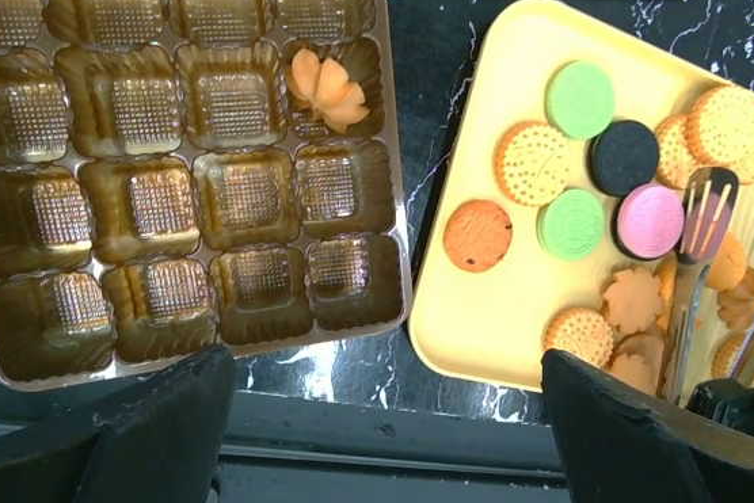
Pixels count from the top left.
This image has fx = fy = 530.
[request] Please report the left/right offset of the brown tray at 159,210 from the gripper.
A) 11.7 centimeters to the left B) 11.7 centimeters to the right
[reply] A) 11.7 centimeters to the left
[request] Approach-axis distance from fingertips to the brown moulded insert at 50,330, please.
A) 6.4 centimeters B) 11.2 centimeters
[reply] A) 6.4 centimeters
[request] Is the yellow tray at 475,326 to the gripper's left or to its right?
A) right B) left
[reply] A) right
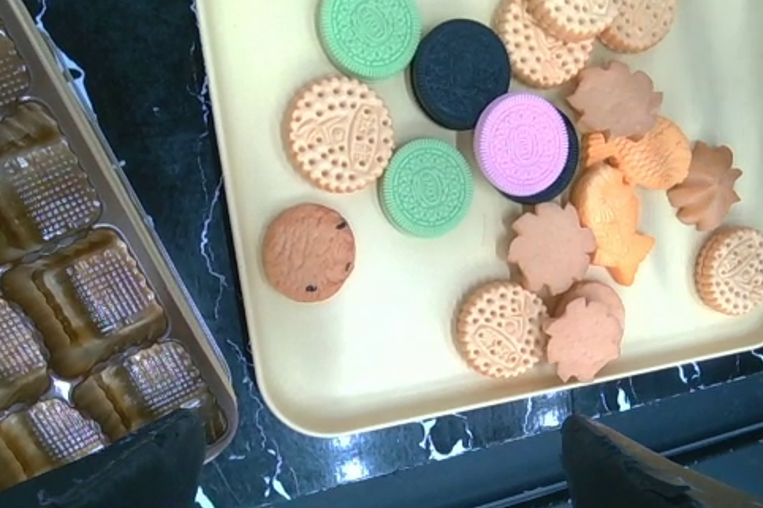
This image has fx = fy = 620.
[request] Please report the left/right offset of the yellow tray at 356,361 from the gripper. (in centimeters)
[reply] 1.6 centimeters to the left.
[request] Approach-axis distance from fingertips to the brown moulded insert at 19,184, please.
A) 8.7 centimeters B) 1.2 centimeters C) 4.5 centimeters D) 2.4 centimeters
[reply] A) 8.7 centimeters
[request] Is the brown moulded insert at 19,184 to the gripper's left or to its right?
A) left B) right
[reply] A) left
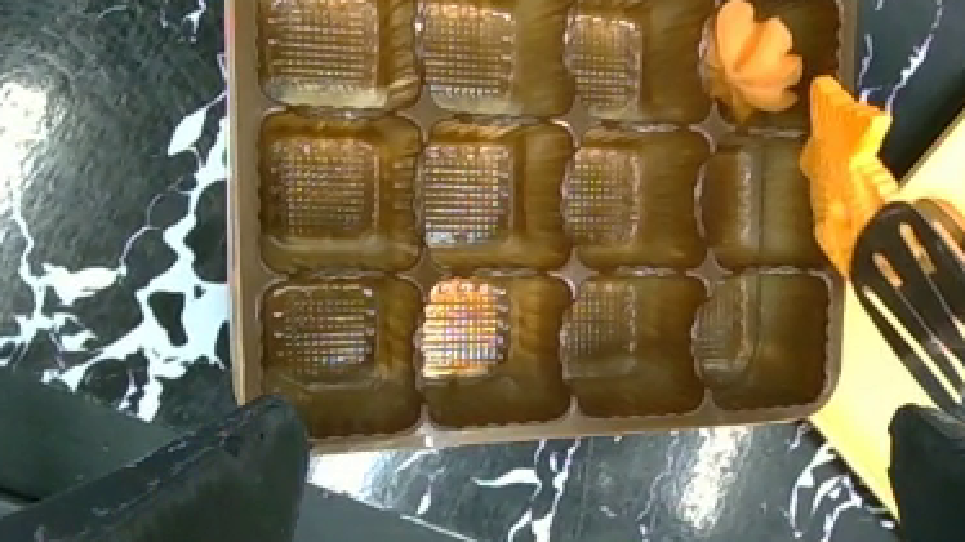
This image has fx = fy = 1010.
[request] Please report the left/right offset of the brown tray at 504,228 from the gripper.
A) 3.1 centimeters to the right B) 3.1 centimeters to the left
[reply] B) 3.1 centimeters to the left
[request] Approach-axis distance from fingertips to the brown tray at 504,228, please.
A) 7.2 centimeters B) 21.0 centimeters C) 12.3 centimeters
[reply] C) 12.3 centimeters
